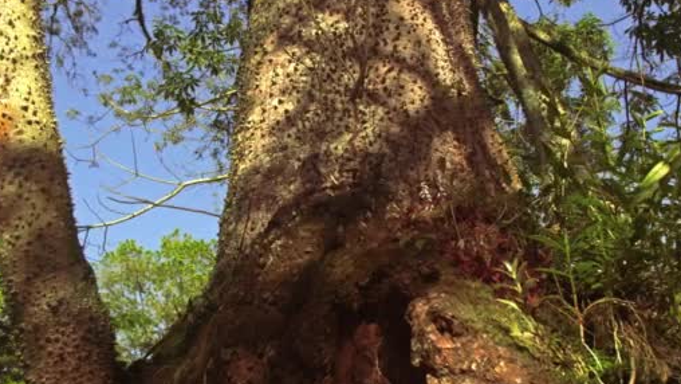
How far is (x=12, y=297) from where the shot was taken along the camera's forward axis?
5.95 feet

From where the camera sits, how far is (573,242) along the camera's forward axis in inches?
52.5

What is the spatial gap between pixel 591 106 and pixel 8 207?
59.2 inches

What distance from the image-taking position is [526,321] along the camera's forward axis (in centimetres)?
129

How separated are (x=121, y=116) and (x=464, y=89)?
14.9ft

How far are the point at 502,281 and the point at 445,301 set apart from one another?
0.60 feet

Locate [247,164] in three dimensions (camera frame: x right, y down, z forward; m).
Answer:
(-0.25, -0.08, 1.91)

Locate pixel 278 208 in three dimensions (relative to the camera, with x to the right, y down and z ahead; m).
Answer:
(-0.16, 0.04, 1.75)

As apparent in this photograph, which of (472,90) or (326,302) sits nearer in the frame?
(326,302)

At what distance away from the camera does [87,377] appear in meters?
1.74

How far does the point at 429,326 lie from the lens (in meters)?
1.25

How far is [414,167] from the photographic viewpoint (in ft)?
5.68

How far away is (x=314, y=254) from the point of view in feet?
5.15

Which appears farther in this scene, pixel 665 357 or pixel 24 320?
pixel 24 320

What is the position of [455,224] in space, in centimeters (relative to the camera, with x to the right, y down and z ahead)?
(24, 7, 150)

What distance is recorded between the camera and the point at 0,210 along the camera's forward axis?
188 cm

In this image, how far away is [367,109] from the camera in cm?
186

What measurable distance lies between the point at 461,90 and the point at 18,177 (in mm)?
1250

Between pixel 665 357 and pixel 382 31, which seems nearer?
pixel 665 357

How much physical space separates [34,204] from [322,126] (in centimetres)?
81

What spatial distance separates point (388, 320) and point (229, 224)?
658 mm
